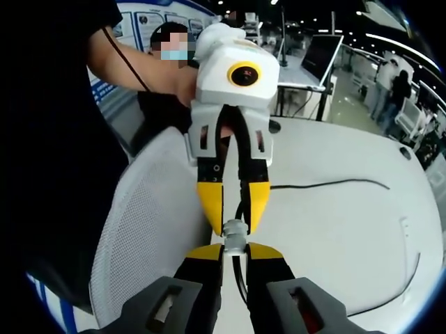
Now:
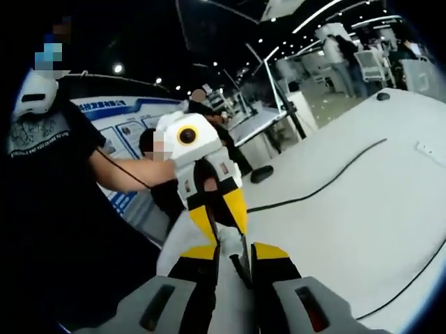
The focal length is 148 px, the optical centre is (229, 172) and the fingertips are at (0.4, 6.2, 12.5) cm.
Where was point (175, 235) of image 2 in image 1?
[150, 152]
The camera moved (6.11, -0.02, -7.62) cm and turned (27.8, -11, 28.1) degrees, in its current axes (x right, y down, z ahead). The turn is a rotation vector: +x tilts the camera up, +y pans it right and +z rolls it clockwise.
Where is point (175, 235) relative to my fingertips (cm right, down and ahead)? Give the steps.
Same point in image 1: (150, 152)
Lens distortion: too large to triangulate
Depth ≈ 30.7 cm
Right of the camera ≈ -12.7 cm
Down from the camera ≈ 14.7 cm
From the fingertips = (right, down, depth) - fingertips = (-12.7, 14.7, 30.7) - (0.4, 6.2, 12.5) = (-13.1, 8.5, 18.2) cm
Between the fingers? no
